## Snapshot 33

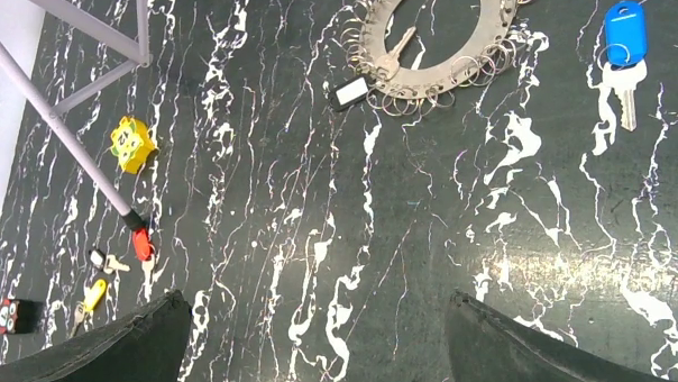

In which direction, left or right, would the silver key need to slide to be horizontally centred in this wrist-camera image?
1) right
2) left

2)

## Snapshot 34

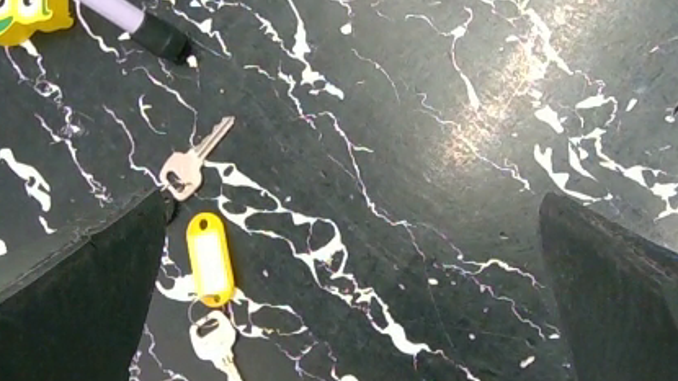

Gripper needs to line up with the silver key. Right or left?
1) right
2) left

2)

